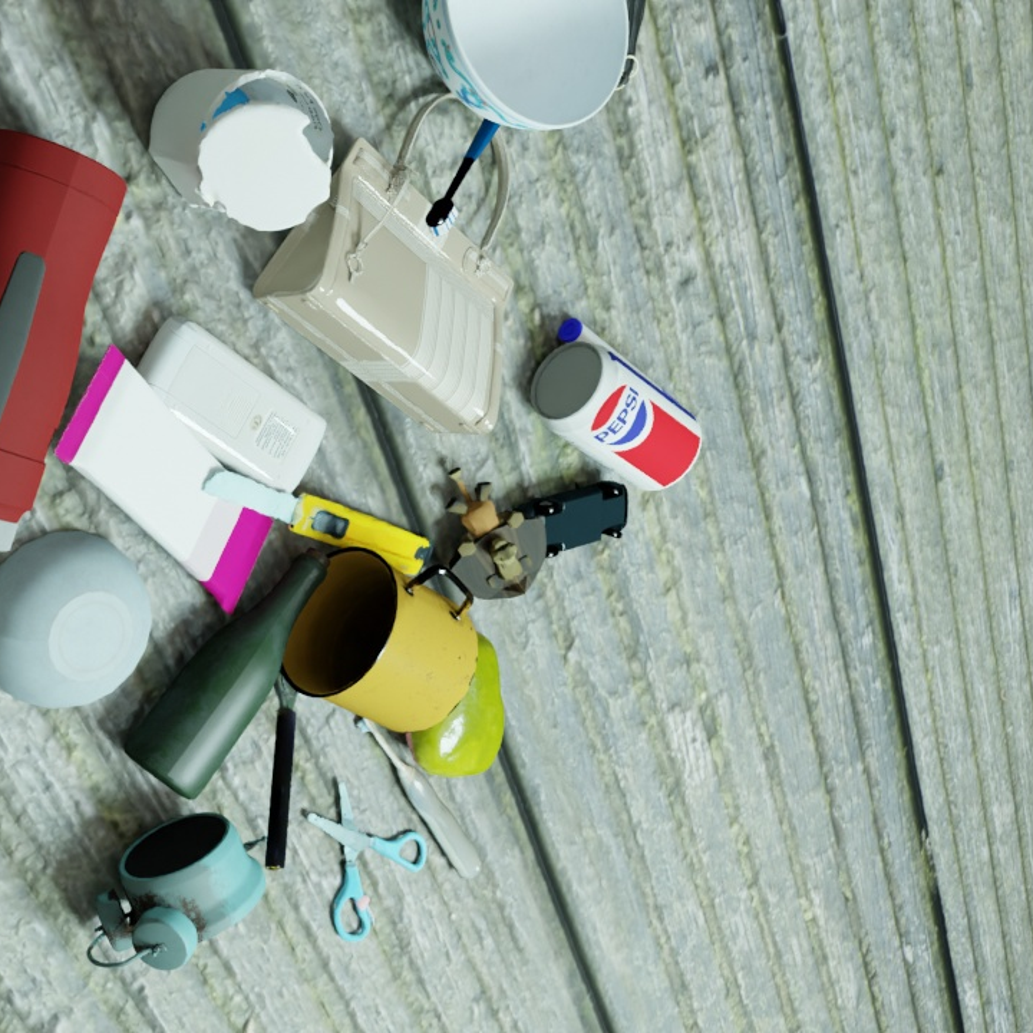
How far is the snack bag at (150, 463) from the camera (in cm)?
76.0
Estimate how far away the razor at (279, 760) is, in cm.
83.8
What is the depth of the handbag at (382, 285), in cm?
85.2
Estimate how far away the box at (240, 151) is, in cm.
70.0
